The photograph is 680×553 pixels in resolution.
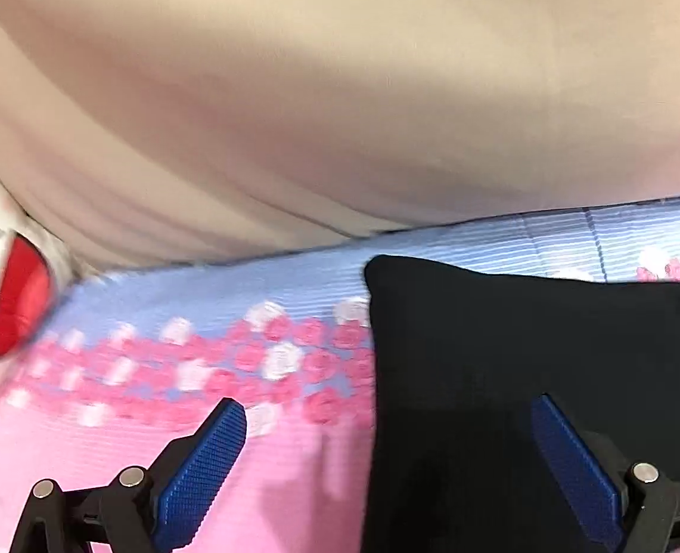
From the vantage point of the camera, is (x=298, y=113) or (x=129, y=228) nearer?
(x=298, y=113)

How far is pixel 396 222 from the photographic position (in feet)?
1.10

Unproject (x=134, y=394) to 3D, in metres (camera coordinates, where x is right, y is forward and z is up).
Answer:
(-0.207, 0.311, -0.112)

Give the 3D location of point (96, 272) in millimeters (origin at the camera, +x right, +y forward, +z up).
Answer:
(-360, 454, 10)

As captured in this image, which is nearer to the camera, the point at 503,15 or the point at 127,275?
the point at 503,15

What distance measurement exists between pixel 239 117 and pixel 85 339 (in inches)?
15.12

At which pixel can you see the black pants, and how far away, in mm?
(568, 382), 193 mm

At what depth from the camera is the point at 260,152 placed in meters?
0.26

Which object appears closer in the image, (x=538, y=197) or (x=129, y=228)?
(x=538, y=197)

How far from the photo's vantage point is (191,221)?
349mm

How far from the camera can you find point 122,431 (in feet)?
0.91

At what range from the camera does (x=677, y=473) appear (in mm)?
120

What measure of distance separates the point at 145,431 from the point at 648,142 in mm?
480

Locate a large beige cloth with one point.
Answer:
[389,84]

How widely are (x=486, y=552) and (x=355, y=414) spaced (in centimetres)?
12.8

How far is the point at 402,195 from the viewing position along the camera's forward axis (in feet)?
0.97

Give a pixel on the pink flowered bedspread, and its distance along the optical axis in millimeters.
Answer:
[270, 531], 184 millimeters

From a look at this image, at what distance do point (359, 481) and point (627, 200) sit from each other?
34.1 centimetres

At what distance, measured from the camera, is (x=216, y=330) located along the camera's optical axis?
13.89 inches

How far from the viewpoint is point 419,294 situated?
0.29 metres
